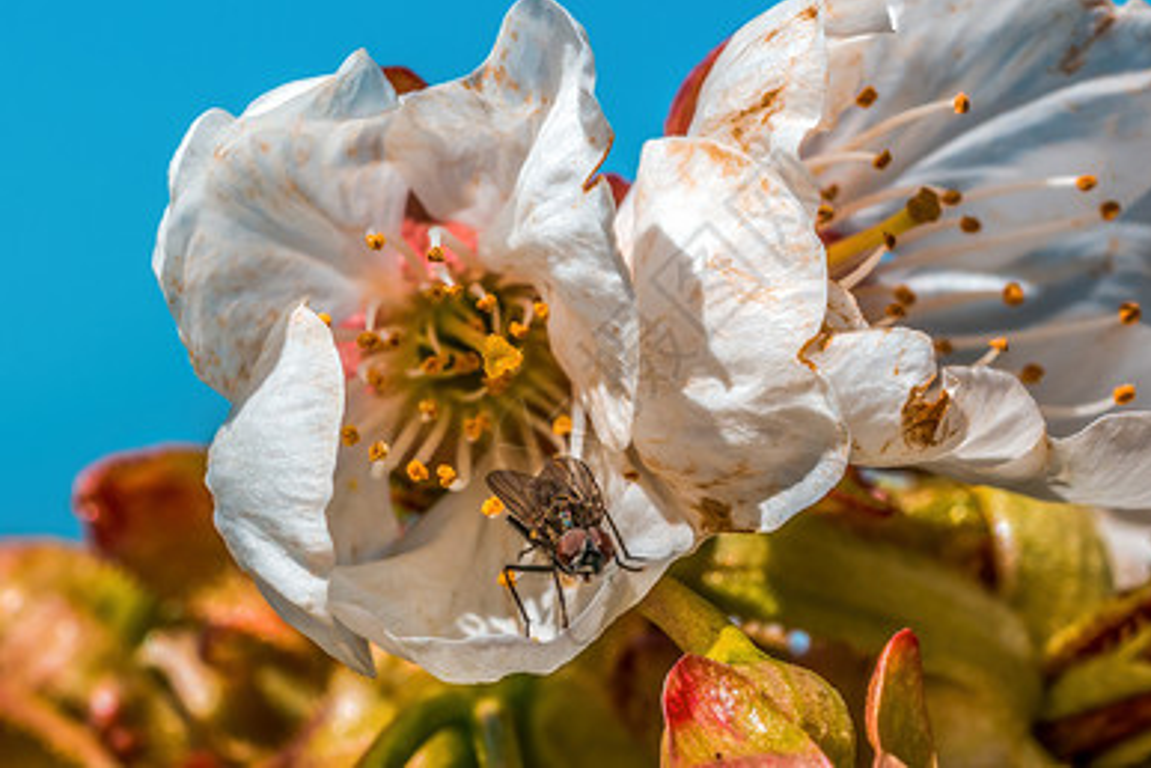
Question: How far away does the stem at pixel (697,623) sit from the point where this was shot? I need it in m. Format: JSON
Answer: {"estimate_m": 0.114}

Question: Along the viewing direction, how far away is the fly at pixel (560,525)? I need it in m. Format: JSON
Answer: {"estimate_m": 0.115}

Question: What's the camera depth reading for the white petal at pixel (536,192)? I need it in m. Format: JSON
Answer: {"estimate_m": 0.112}

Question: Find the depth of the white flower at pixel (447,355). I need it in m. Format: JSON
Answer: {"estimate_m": 0.125}

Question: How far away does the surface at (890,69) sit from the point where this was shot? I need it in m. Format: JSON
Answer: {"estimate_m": 0.131}

